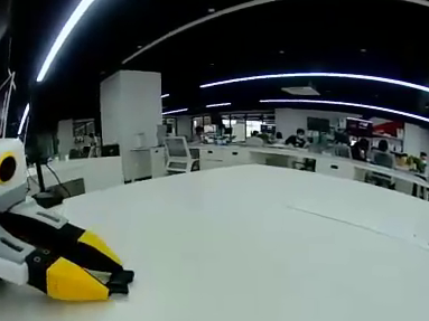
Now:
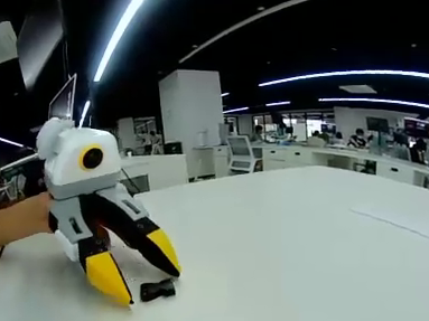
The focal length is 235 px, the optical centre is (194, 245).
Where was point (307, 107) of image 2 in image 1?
[248, 109]
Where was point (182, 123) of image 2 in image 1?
[120, 125]
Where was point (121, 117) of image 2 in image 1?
[61, 119]
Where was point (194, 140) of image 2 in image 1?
[131, 142]
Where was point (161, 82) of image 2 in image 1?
[103, 83]
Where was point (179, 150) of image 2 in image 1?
[117, 152]
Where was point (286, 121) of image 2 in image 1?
[225, 122]
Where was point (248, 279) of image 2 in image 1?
[174, 290]
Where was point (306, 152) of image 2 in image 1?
[243, 152]
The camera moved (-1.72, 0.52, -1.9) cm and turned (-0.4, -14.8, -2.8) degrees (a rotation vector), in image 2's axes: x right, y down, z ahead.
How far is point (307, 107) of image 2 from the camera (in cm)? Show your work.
Same point in image 1: (248, 109)
Lens distortion: too large to triangulate
Depth ~ 468.8 cm
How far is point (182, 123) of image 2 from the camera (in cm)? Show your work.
Same point in image 1: (120, 125)
Lens distortion: too large to triangulate
Depth ~ 443.4 cm
